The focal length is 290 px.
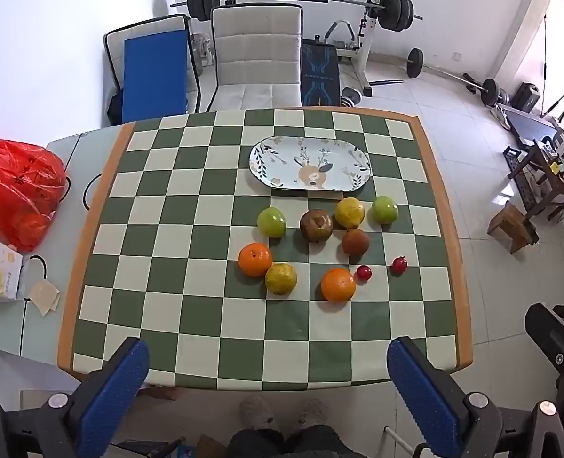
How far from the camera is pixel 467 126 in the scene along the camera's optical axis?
76.35 inches

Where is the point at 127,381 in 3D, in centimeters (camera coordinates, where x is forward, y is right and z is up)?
(8.9, -6.0, -5.8)

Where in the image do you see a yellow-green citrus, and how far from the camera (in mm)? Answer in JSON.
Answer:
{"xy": [280, 278], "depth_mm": 489}

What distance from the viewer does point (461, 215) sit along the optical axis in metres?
1.51

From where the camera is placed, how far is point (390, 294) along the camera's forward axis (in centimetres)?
53.3

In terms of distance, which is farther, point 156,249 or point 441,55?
point 441,55

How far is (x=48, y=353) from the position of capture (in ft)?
1.42

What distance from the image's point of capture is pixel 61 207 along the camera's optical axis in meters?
0.60

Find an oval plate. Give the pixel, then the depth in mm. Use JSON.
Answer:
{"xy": [266, 156], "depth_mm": 667}

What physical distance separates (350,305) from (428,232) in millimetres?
264

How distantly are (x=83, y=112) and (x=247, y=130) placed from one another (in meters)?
0.79

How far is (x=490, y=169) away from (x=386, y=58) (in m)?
1.37

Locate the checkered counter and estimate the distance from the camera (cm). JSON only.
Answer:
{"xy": [181, 311], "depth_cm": 50.3}

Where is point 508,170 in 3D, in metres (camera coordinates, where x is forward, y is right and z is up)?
(1.754, 1.818, 0.510)

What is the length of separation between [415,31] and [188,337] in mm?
2799

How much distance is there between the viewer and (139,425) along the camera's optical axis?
93.5 cm

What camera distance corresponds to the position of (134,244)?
1.844 feet

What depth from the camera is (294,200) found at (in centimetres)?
62.4

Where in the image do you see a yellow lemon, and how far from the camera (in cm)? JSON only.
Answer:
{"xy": [349, 212], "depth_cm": 55.2}

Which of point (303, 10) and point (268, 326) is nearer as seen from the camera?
point (268, 326)

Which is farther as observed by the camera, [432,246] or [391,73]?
[391,73]

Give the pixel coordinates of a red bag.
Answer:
(16, 188)
